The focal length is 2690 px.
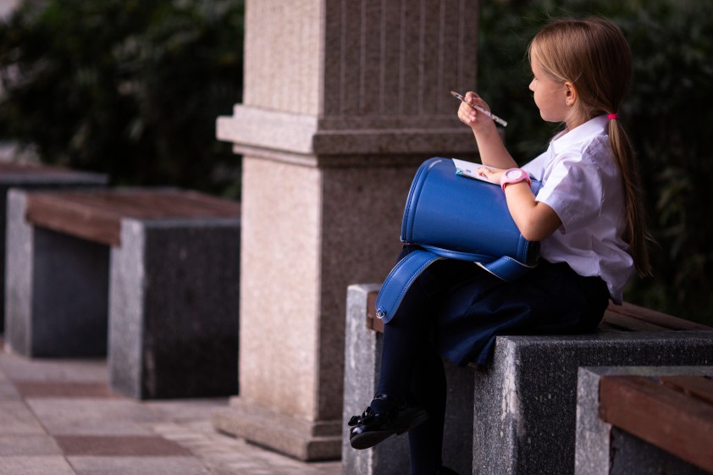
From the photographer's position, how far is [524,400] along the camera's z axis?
6.70 metres

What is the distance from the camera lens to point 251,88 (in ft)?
32.7

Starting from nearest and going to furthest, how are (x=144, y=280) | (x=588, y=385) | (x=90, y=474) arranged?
(x=588, y=385)
(x=90, y=474)
(x=144, y=280)

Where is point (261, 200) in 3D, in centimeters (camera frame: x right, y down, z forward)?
(-35, -14, 979)

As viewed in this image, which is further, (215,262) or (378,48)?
(215,262)

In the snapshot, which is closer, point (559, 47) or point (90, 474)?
point (559, 47)

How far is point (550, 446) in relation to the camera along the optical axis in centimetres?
679

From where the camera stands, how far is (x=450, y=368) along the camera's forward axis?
318 inches

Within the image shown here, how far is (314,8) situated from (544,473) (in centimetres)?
270

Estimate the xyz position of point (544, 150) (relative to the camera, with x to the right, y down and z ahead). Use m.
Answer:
(0.86, -0.40, 12.27)

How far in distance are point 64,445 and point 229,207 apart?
289 cm

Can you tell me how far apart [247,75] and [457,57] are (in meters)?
0.94

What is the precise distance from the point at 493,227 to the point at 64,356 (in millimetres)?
6477

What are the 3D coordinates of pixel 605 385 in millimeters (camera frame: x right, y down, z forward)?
(553, 329, 5960)

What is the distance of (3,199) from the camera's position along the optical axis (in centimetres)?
1407

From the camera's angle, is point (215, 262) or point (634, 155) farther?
point (215, 262)

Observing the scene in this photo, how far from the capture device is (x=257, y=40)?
982 centimetres

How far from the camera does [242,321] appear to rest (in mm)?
10168

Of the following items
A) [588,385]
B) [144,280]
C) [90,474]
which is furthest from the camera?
[144,280]

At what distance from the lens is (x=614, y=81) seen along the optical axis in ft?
23.2

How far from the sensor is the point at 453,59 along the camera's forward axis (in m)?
9.46

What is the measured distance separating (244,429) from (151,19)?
7.54 metres

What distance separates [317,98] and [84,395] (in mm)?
2813
